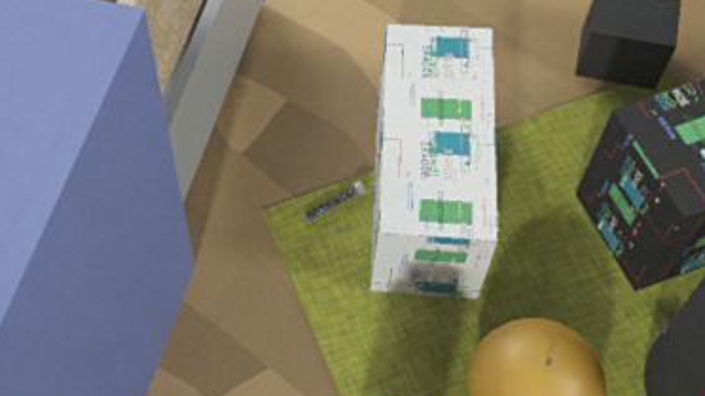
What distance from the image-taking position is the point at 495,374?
22.80 inches

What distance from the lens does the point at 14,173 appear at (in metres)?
0.40

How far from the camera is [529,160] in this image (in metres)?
0.70

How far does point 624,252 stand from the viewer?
2.160ft

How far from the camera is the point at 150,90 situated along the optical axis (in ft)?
1.56

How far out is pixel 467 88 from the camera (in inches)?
24.91

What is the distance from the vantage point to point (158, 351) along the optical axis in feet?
2.04

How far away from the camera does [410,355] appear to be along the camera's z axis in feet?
2.10

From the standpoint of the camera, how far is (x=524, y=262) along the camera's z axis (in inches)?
26.40
